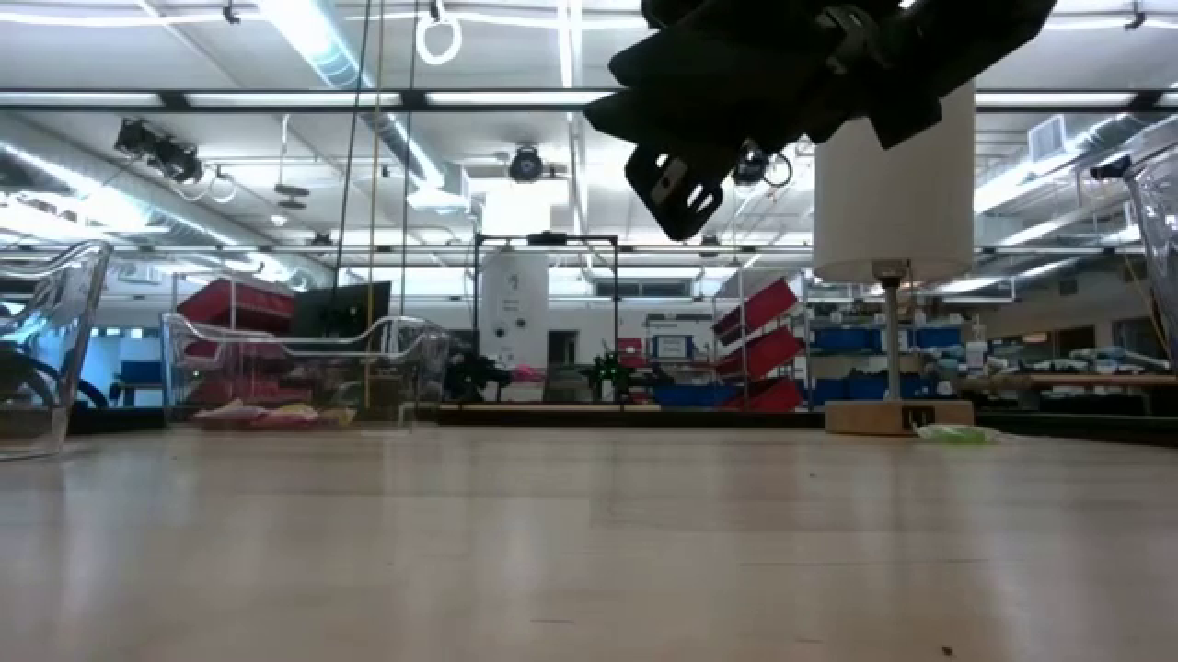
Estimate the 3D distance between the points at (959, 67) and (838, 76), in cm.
13.2
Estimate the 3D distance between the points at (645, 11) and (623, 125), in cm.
10.8
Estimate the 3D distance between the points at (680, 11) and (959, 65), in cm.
16.3
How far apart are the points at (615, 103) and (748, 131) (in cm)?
7.7
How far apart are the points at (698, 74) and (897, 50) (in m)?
0.14
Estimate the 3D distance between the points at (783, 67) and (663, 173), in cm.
10.3
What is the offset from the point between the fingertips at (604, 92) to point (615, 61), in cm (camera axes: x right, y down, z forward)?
0.4, -0.8, -0.9
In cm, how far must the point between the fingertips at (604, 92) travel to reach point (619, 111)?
1.4
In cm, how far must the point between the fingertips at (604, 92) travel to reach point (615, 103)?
1.4
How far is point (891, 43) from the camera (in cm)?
29.3
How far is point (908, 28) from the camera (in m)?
0.30
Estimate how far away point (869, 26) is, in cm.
28.5
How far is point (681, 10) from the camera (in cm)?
29.9
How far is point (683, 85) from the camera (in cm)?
22.6
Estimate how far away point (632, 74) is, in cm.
21.8
